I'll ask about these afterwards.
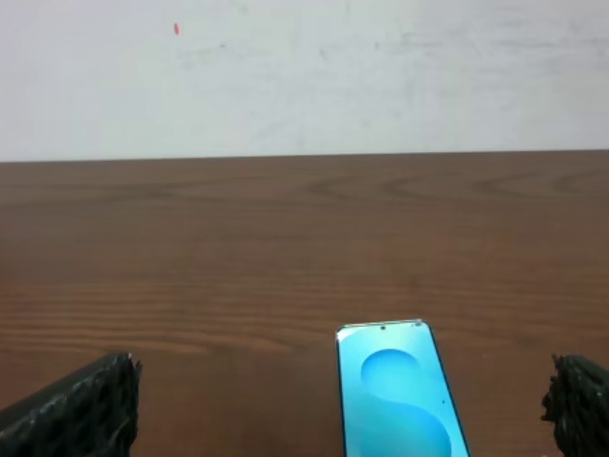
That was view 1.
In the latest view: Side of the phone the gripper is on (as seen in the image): left
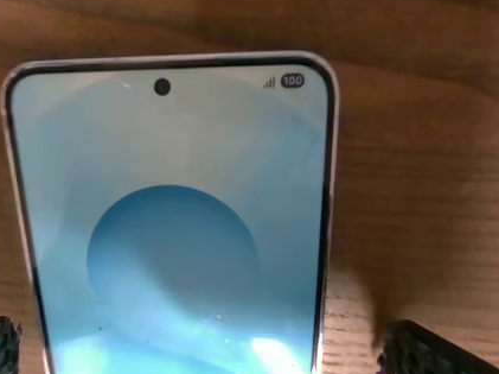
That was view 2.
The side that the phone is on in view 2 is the left.
